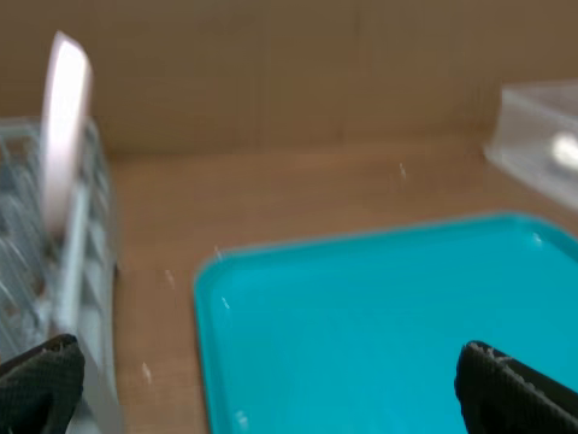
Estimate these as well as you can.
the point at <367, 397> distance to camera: 11.3 in.
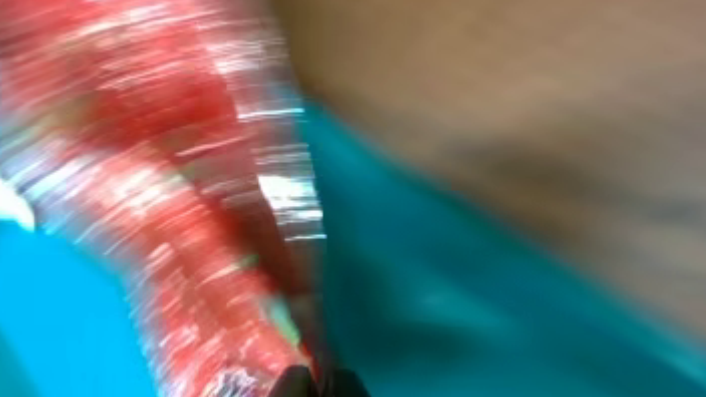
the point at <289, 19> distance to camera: 6.4 in.
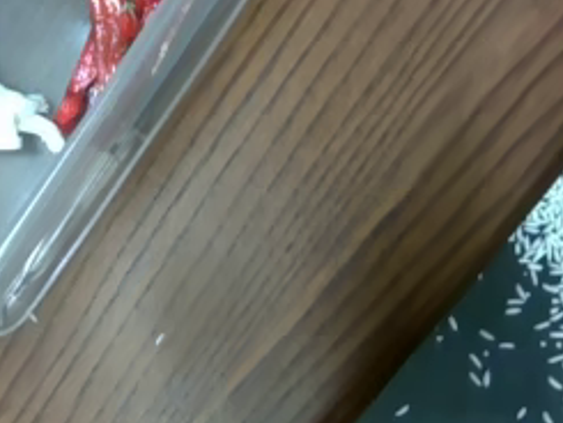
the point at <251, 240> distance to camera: 13.0 in.
